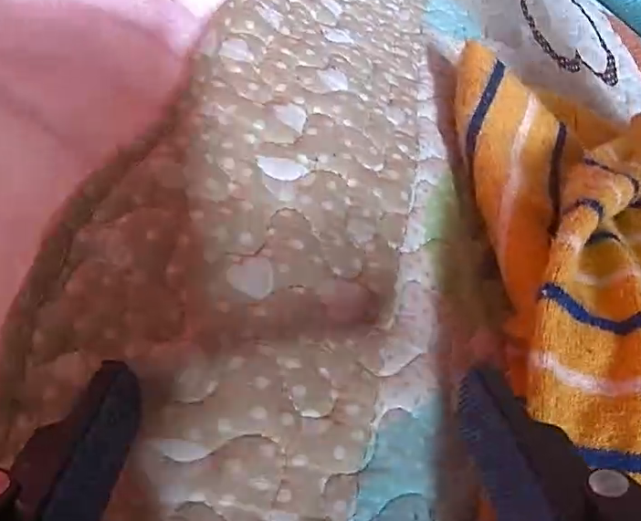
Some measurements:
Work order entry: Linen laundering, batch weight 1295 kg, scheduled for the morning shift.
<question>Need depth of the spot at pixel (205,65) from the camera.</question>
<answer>Approx. 18.3 cm</answer>
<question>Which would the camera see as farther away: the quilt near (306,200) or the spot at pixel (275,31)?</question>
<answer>The spot at pixel (275,31)</answer>
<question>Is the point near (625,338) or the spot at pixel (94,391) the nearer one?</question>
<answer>The spot at pixel (94,391)</answer>
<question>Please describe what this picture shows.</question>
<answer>The picture shows two dark gripper fingers above a quilted fabric patterned with pale dots and hearts, with a crumpled orange cloth bearing dark blue and pale stripes on the right and a pink area at the upper left.</answer>
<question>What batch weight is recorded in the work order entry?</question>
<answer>The recorded batch weight is 1295 kg.</answer>
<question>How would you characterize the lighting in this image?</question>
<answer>The lighting is uneven, with shadows falling across parts of the fabric and a brighter area near the top.</answer>
